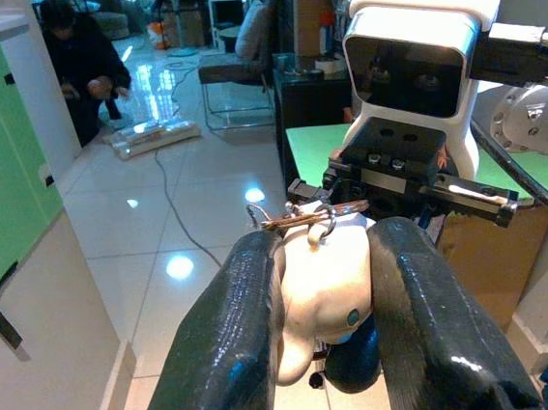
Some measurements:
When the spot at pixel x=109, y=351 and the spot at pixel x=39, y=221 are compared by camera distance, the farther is the spot at pixel x=109, y=351.
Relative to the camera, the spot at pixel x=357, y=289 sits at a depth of 9 cm.
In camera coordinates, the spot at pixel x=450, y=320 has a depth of 6 cm.
